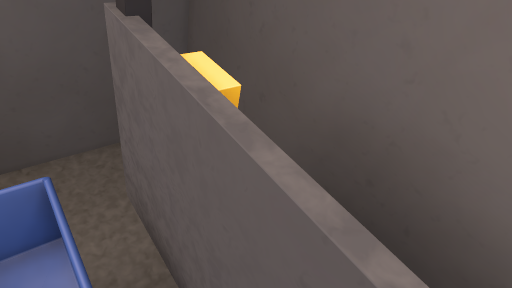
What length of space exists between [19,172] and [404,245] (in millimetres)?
2019

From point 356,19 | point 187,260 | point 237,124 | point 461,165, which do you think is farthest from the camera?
point 356,19

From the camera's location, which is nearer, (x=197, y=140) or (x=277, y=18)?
(x=197, y=140)

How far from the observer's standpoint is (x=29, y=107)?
173.9cm

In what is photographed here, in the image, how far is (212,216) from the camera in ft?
1.63

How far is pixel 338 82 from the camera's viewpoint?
4.011 feet

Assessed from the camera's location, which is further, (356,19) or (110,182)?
(110,182)

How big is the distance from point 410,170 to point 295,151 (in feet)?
1.81

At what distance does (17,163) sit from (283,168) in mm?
2059

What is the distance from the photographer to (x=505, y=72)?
31.82 inches

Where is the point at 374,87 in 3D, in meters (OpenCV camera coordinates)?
(0.396, -0.189, 1.108)

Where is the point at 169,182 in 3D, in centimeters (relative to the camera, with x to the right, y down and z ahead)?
(-16.1, 7.2, 61.8)

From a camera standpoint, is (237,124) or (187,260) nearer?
(237,124)

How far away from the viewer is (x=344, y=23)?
113.2cm

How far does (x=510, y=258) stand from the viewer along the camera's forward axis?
919 millimetres

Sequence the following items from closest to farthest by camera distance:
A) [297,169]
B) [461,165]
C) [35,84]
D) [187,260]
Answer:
[297,169]
[187,260]
[461,165]
[35,84]

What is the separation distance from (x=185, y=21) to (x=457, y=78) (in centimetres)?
155.5

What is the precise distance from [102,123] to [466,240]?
1.95 metres

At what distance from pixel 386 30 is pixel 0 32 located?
1.61 m

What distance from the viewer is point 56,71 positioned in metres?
1.71

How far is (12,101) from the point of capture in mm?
1672

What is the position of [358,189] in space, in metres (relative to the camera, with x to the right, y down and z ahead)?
(0.399, 0.177, 1.291)

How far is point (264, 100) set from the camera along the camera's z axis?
161.2cm
